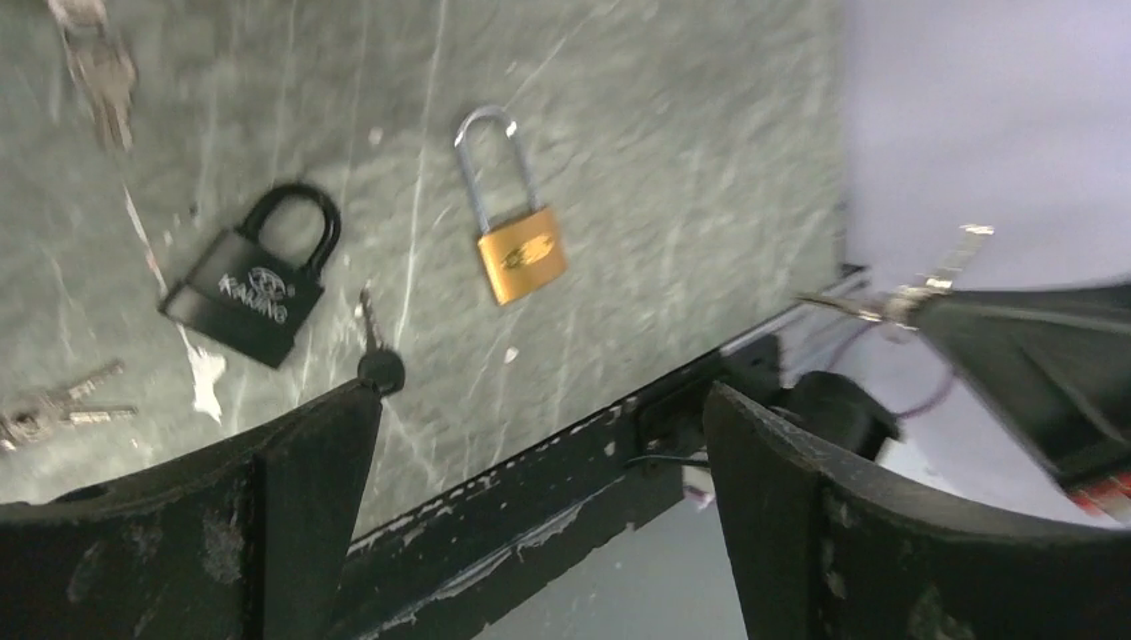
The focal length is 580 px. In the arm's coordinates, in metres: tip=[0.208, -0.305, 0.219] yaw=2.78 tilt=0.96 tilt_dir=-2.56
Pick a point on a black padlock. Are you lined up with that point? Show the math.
Black padlock: pixel (246, 299)
Going straight down, the gripper lands at: (319, 310)
Error right in the picture: about -0.033 m
Error up in the picture: about 0.008 m
Picture right, in the arm's axes = (cos(yaw), sin(yaw)) = (cos(2.78), sin(2.78)) = (-0.935, 0.354)
Picture up, in the arm's axes = (-sin(yaw), cos(yaw)) = (-0.354, -0.935)
Move = error right * picture right + error up * picture up = -0.033 * (-0.935, 0.354) + 0.008 * (-0.354, -0.935) = (0.028, -0.019) m
Goal = tip + move = (0.208, -0.305) + (0.028, -0.019) = (0.236, -0.324) m
Distance to move = sqrt(0.028^2 + (-0.019)^2) = 0.034 m
Lined up (within 0.02 m)? 0.034 >= 0.02, so no
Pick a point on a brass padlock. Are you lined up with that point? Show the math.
Brass padlock: pixel (520, 246)
Going straight down, the gripper lands at: (319, 310)
Error right in the picture: about 0.125 m
Error up in the picture: about 0.030 m
Picture right, in the arm's axes = (cos(yaw), sin(yaw)) = (cos(2.78), sin(2.78)) = (-0.935, 0.354)
Picture up, in the arm's axes = (-sin(yaw), cos(yaw)) = (-0.354, -0.935)
Move = error right * picture right + error up * picture up = 0.125 * (-0.935, 0.354) + 0.030 * (-0.354, -0.935) = (-0.127, 0.016) m
Goal = tip + move = (0.208, -0.305) + (-0.127, 0.016) = (0.081, -0.289) m
Distance to move = sqrt((-0.127)^2 + 0.016^2) = 0.128 m
Lined up (within 0.02 m)? 0.128 >= 0.02, so no
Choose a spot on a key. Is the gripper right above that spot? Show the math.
Key: pixel (383, 366)
Going straight down, the gripper lands at: (319, 310)
Error right in the picture: about 0.039 m
Error up in the picture: about -0.038 m
Picture right, in the arm's axes = (cos(yaw), sin(yaw)) = (cos(2.78), sin(2.78)) = (-0.935, 0.354)
Picture up, in the arm's axes = (-sin(yaw), cos(yaw)) = (-0.354, -0.935)
Move = error right * picture right + error up * picture up = 0.039 * (-0.935, 0.354) + (-0.038) * (-0.354, -0.935) = (-0.023, 0.049) m
Goal = tip + move = (0.208, -0.305) + (-0.023, 0.049) = (0.185, -0.256) m
Distance to move = sqrt((-0.023)^2 + 0.049^2) = 0.054 m
Lined up (within 0.02 m)? 0.054 >= 0.02, so no
